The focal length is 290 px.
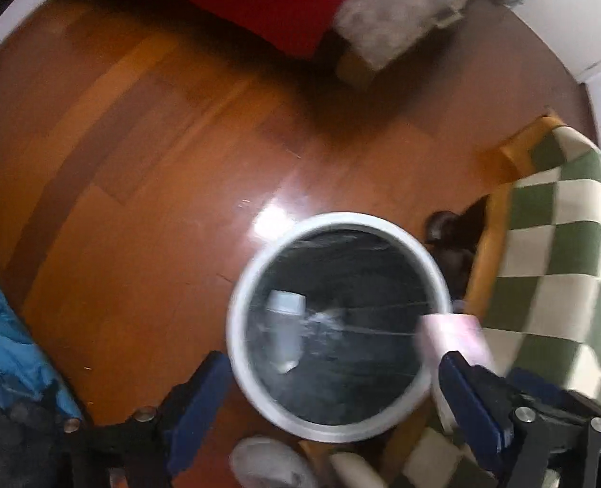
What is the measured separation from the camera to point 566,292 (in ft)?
0.68

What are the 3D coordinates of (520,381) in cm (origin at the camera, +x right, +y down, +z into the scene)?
(17.2, 10.6, 16.3)

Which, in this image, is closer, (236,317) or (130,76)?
(236,317)

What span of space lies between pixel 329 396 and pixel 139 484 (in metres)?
0.35

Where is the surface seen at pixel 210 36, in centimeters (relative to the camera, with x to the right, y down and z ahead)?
(-26.9, -58.6, 64.4)

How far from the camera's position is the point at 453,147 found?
72.0 cm

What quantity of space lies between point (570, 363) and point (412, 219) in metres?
0.51

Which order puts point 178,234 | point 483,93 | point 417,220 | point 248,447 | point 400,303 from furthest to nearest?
point 483,93 > point 417,220 > point 178,234 > point 248,447 > point 400,303

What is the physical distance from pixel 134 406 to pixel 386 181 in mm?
732

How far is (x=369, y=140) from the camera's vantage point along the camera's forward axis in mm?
661

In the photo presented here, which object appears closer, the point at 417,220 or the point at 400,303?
the point at 400,303

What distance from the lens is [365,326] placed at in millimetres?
458

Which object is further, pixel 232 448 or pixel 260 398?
pixel 232 448

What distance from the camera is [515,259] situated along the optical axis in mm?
310

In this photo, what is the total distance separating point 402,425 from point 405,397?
74 millimetres

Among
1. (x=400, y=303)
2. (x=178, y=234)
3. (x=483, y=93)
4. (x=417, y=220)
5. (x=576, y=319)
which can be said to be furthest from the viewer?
(x=483, y=93)

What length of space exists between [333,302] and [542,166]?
1.503ft

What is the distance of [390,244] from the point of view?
0.33m

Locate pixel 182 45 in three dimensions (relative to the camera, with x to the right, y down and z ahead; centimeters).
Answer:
(-33.9, -55.0, 62.3)

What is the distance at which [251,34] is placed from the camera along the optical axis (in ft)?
2.19

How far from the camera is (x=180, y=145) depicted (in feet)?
1.88

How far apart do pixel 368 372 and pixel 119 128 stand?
28.19 inches

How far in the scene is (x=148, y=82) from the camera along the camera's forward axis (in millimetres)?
586
